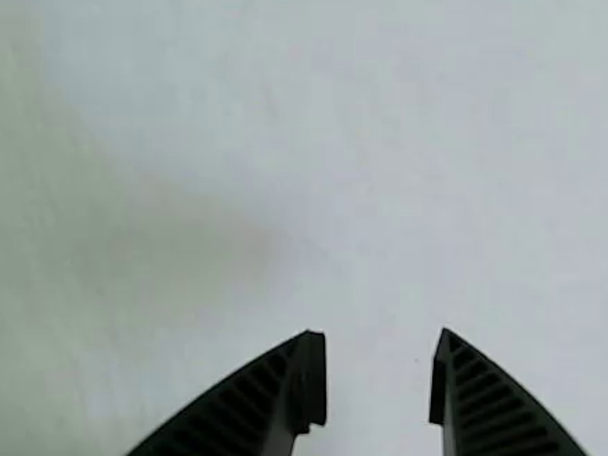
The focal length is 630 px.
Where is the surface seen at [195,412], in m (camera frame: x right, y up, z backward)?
(-0.018, -0.030, -0.104)

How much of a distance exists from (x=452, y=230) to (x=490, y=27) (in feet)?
0.18

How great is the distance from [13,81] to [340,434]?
5.38 inches

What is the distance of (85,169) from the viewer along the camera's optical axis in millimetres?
186

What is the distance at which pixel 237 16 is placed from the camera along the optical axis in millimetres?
174

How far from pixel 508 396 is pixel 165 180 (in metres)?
0.12

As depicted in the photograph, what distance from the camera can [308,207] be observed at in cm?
17.8

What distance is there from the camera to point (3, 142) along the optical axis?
18.8cm

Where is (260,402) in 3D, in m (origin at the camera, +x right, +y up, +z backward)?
(-0.008, -0.031, -0.110)

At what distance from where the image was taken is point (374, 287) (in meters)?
0.18

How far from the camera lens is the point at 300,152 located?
17.6 cm

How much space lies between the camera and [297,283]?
181mm

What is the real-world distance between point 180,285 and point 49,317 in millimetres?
41

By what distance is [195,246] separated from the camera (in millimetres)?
184

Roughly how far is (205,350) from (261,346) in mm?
17

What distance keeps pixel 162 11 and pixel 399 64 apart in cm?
6.5

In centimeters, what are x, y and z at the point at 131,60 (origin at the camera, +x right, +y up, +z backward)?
(-4.7, 4.5, -18.0)

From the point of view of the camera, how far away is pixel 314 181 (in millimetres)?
176
